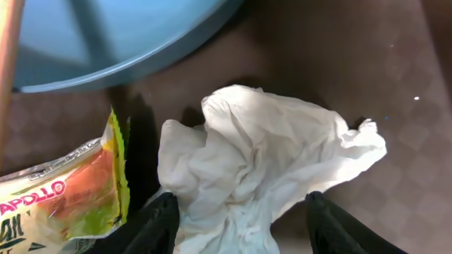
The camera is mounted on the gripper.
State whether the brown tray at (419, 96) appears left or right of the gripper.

Right, no doubt.

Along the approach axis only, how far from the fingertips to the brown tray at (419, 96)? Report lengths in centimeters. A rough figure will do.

That'd be 4 cm.

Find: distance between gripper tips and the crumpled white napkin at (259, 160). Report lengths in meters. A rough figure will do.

Something like 0.02 m.

